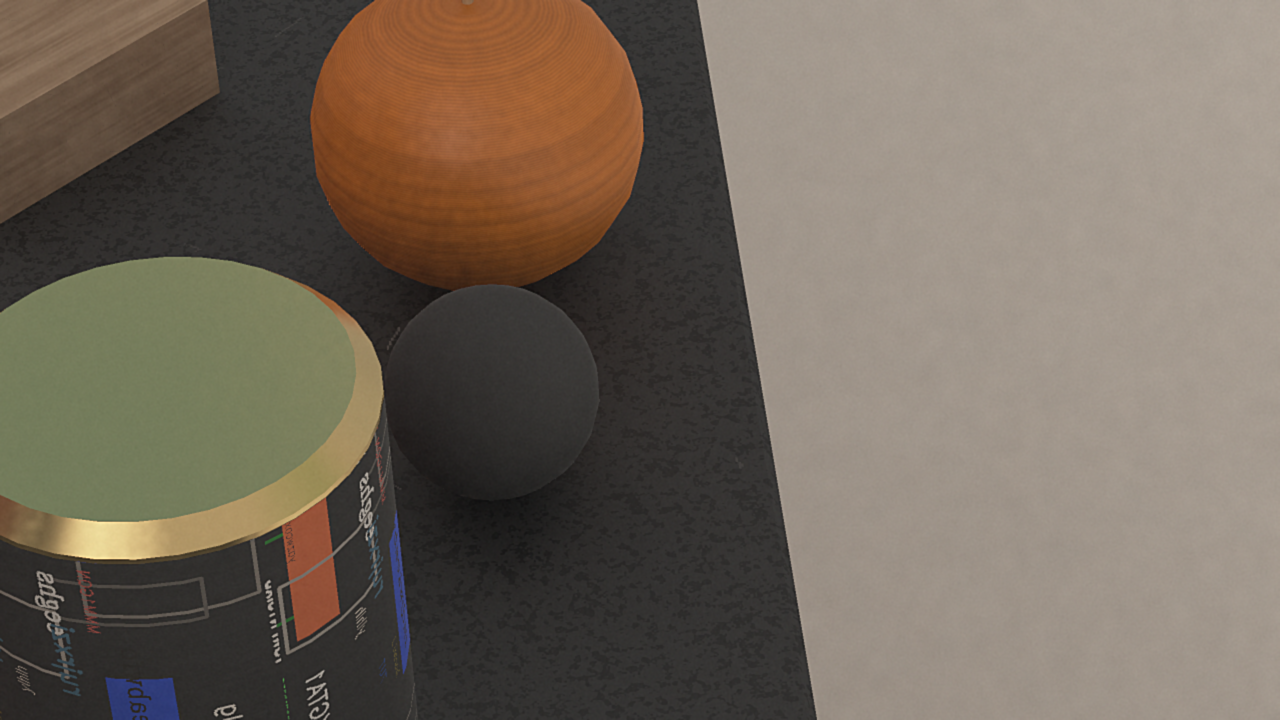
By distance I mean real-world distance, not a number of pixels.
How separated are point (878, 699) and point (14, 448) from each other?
109.2 cm

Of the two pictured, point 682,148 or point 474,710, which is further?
point 682,148

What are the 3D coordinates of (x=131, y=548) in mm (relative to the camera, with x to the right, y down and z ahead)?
(-78, 29, 525)

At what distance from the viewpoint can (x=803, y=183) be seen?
1.91m

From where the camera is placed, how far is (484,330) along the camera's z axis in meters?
0.67

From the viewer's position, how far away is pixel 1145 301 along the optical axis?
5.978 feet

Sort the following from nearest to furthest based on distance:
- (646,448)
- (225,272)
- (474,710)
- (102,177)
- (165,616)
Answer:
(165,616) < (225,272) < (474,710) < (646,448) < (102,177)

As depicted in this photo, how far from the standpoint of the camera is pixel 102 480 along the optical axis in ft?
1.75

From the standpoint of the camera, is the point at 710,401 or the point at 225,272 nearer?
the point at 225,272

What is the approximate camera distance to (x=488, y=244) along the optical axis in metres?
0.71

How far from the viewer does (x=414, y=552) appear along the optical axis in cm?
68.0

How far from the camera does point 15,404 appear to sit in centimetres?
54.8

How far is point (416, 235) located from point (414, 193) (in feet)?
0.03

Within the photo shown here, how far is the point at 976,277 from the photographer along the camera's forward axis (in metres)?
1.84

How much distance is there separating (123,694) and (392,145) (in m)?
0.19

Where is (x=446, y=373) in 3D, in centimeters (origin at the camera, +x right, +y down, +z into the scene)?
(-3.7, 0.3, 66.4)

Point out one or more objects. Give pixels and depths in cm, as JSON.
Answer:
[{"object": "ball", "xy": [491, 392], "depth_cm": 66.3}]

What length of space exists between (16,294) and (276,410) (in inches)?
8.62
